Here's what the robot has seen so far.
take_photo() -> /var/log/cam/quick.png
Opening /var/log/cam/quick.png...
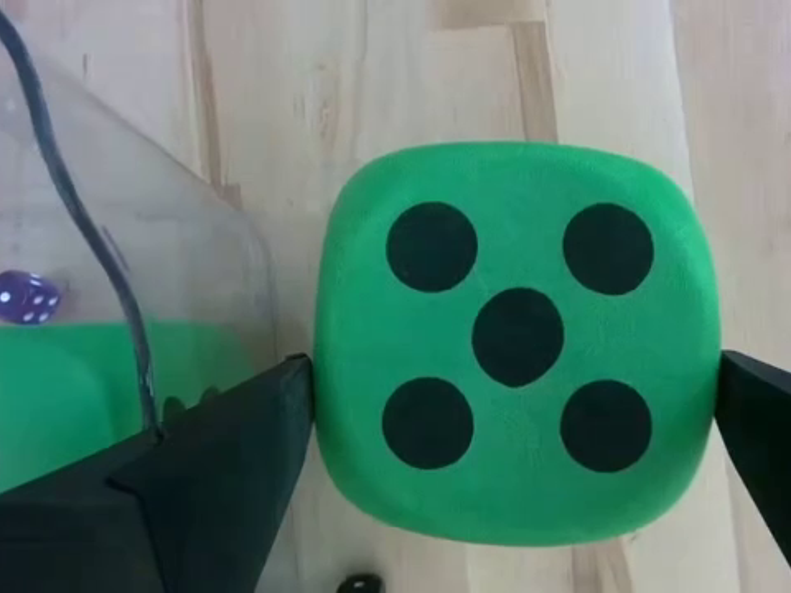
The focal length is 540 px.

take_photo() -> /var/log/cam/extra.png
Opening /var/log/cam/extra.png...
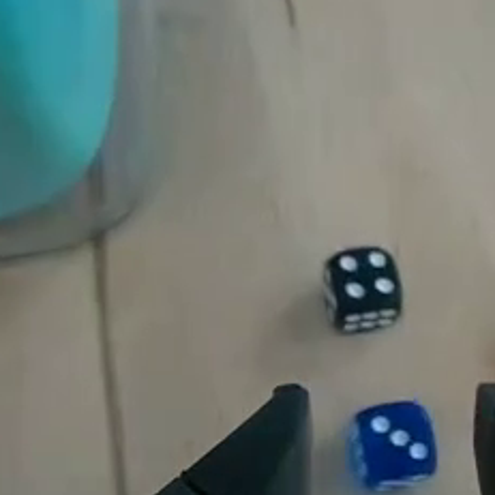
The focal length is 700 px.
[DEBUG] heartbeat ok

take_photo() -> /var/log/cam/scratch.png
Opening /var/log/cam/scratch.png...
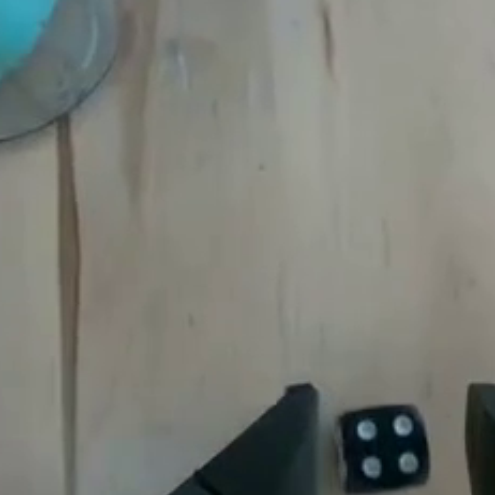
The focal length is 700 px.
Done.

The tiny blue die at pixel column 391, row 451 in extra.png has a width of 1.5 cm.
